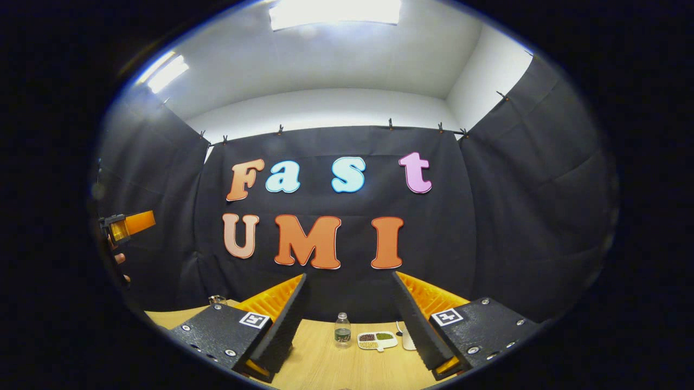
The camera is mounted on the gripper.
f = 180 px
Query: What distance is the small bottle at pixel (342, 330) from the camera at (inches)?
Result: 17.1 inches
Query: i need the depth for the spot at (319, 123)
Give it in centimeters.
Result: 143.2 centimeters
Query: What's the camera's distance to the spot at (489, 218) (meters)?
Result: 0.606 meters
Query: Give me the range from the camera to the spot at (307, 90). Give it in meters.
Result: 1.572 meters
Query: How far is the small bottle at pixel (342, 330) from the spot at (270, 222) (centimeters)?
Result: 62.9 centimeters
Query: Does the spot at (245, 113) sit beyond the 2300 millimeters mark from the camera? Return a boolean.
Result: false
